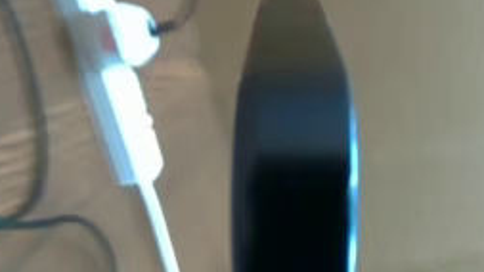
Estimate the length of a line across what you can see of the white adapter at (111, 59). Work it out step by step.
Actual size ≈ 6.8 cm
Edges: (79, 70), (158, 46)
Apparent size = √((158 − 79)² + (70 − 46)²) = 83 px
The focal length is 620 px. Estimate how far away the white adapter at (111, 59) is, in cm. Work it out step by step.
Depth = focal length × actual size ÷ apparent size = 620 × 6.8 ÷ 83 = 50.8 cm
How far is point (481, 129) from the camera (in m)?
0.900
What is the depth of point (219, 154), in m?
0.880
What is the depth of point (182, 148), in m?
0.738
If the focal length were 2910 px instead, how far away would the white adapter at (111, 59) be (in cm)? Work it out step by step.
Depth = focal length × actual size ÷ apparent size = 2910 × 6.8 ÷ 83 = 238.4 cm
